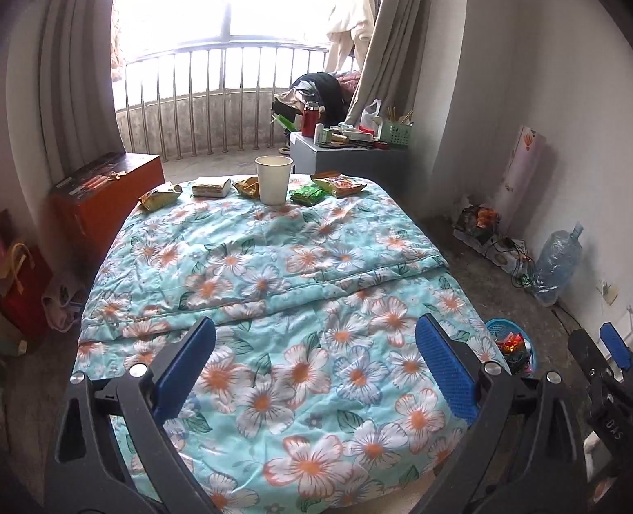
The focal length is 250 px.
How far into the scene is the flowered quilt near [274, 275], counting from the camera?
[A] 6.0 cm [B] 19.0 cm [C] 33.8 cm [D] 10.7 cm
C
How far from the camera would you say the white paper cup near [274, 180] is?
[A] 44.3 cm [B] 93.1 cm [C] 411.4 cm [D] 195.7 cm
A
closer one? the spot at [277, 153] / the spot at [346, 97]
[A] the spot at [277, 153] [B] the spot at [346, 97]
B
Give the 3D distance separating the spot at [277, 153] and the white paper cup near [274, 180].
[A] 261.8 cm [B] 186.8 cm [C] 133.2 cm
B
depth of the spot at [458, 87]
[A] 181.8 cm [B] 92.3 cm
B
